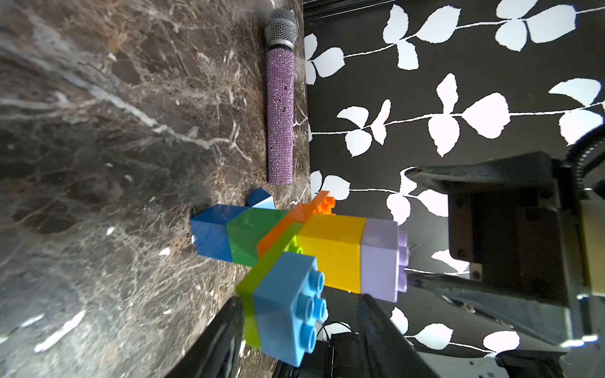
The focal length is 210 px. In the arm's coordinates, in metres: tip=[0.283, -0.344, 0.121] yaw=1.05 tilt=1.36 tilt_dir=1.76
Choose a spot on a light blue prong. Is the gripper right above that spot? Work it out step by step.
Light blue prong: at (306, 309)
Going straight down, the gripper lands at: (122, 288)
Gap right in the image ≈ -0.008 m (as if seen from straight overhead; perspective puts the point's pixel right of the landing spot)
Gap up in the image ≈ 0.000 m
Image right, in the arm's axes = (cos(yaw), sin(yaw)) = (cos(1.05), sin(1.05)) = (0.498, 0.867)
Image up, in the arm's axes = (-sin(yaw), cos(yaw)) = (-0.867, 0.498)
Move = gap right × image right + gap up × image up = -0.008 × (0.498, 0.867) + 0.000 × (-0.867, 0.498) = (-0.004, -0.007) m
New position = tip + move = (0.283, -0.344) + (-0.004, -0.007) = (0.279, -0.351) m
Length of the move = √((-0.004)² + (-0.007)²) = 0.008 m
Lined up (within 0.02 m)? 0.008 < 0.02, so yes
